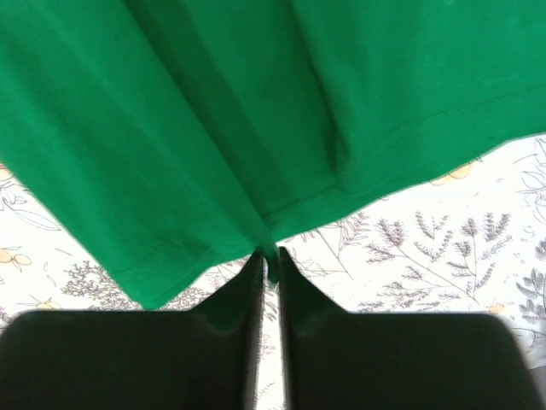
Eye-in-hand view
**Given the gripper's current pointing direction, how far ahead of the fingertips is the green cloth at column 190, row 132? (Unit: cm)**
around 3 centimetres

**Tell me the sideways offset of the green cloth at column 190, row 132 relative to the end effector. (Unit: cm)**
left: 3 centimetres

